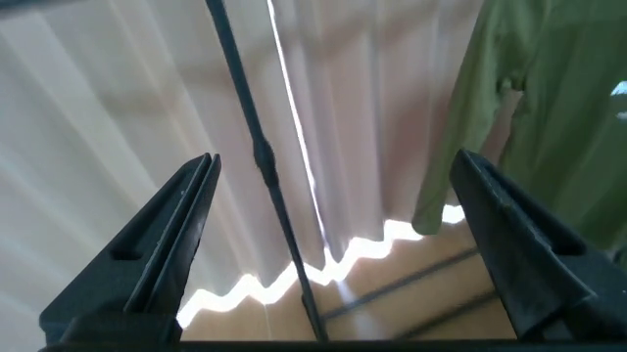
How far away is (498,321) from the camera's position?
1020mm
